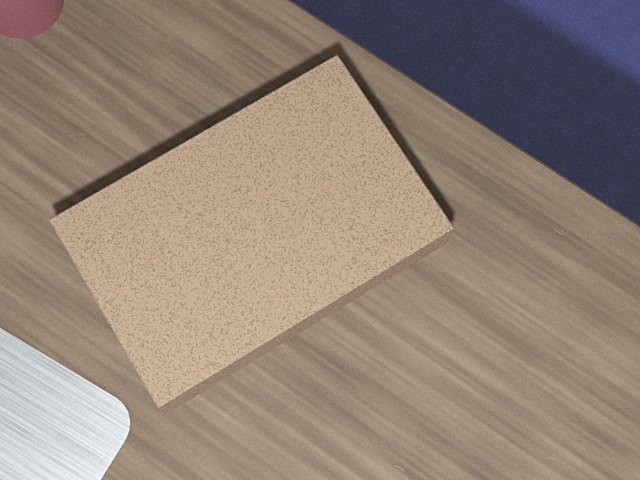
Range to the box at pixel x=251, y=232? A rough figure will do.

577 mm

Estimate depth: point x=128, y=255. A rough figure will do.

574 mm

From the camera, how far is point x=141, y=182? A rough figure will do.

584 mm

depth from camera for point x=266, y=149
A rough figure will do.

588 mm

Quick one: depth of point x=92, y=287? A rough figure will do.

569 mm

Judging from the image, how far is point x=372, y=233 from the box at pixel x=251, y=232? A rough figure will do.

62 mm

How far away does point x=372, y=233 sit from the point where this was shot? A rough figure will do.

577 mm

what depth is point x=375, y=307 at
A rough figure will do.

597 mm

